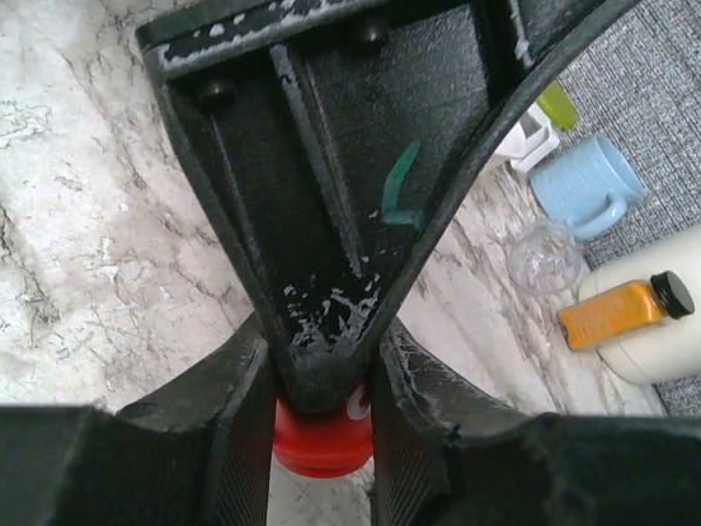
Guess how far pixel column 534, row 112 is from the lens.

Approx. 556 millimetres.

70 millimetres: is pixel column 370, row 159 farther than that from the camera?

Yes.

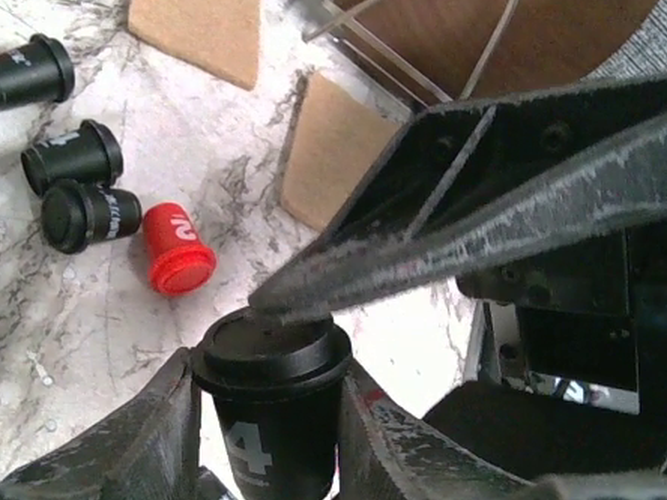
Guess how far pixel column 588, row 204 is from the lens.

Approx. 119 millimetres.

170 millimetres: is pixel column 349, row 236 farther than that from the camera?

No.

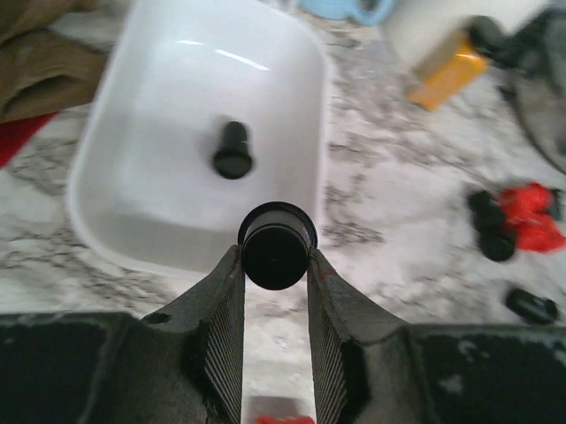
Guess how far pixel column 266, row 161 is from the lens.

Approx. 320 millimetres.

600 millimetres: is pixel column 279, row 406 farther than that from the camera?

No.

